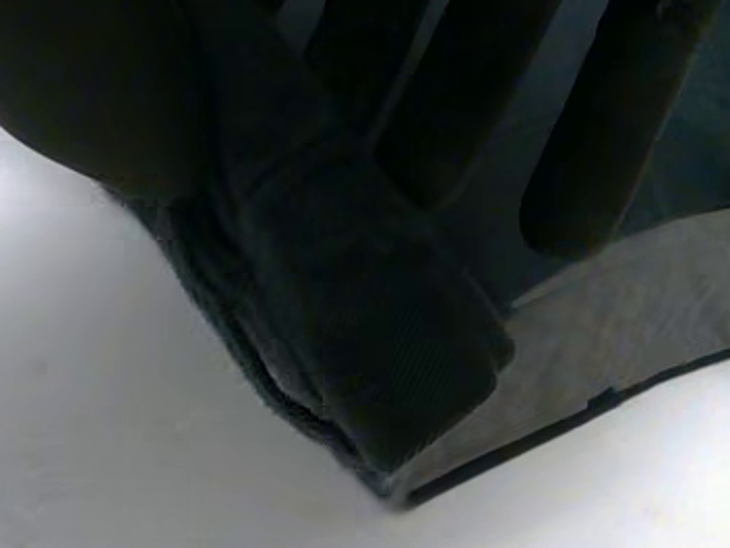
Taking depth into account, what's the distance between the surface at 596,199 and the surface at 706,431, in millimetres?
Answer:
about 127 millimetres
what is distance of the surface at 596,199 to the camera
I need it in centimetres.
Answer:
about 13 centimetres
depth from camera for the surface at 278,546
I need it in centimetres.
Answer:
about 18 centimetres
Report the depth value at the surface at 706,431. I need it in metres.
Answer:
about 0.23 metres
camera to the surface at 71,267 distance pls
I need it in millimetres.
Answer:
about 173 millimetres
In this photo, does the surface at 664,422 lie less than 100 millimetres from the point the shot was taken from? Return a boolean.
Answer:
false
